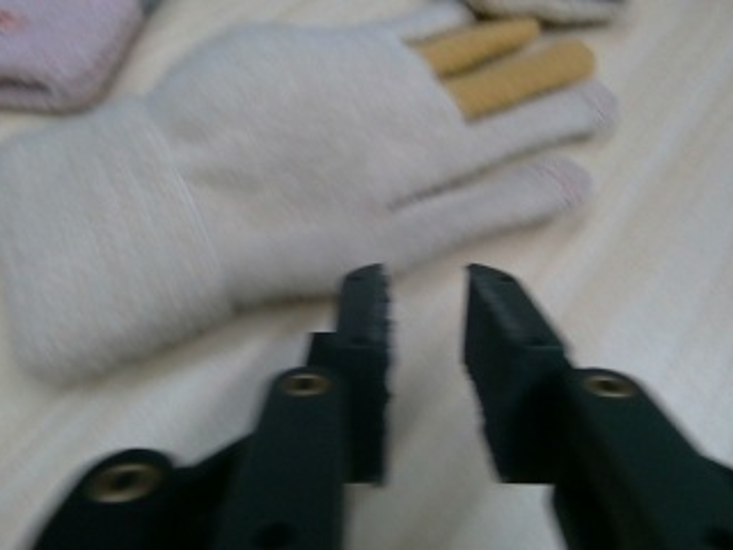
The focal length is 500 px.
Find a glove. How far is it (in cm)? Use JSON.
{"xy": [298, 166], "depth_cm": 14.2}
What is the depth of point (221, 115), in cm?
13.8
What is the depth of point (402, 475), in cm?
12.2
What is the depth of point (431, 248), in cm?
14.8
